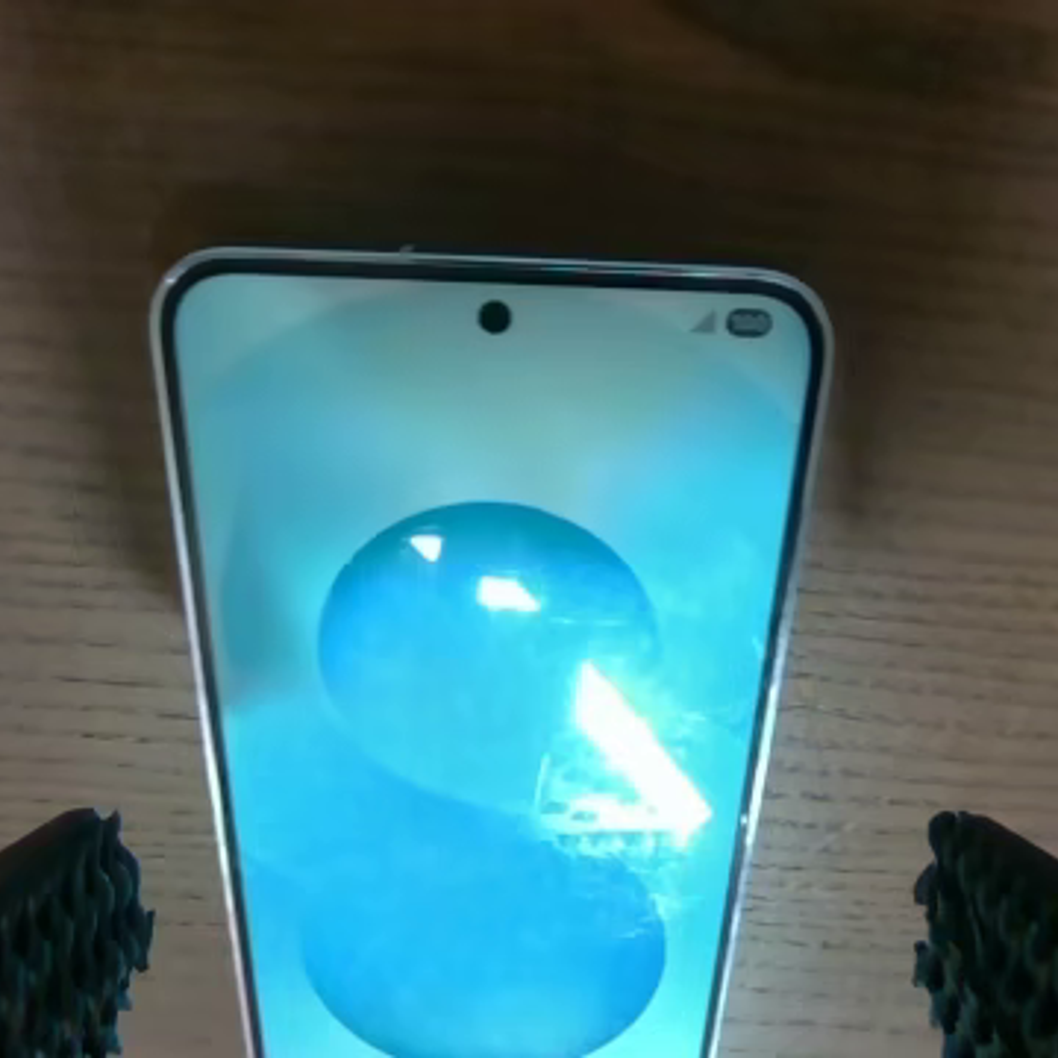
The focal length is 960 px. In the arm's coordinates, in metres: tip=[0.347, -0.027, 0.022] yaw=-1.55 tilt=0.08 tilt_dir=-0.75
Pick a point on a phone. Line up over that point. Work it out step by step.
Phone: pixel (518, 880)
Going straight down, the gripper lands at: (529, 731)
Gap right in the picture ≈ -0.001 m
Gap up in the picture ≈ -0.024 m
Picture right, in the arm's axes = (cos(yaw), sin(yaw)) = (cos(-1.55), sin(-1.55)) = (0.021, -1.000)
Picture up, in the arm's axes = (-sin(yaw), cos(yaw)) = (1.000, 0.021)
Move = gap right * picture right + gap up * picture up = -0.001 * (0.021, -1.000) + (-0.024) * (1.000, 0.021) = (-0.024, 0.000) m
New position = tip + move = (0.347, -0.027) + (-0.024, 0.000) = (0.323, -0.027) m
Distance to move = sqrt((-0.024)^2 + 0.000^2) = 0.024 m
Lined up already (within 0.02 m)? 0.024 >= 0.02, so no
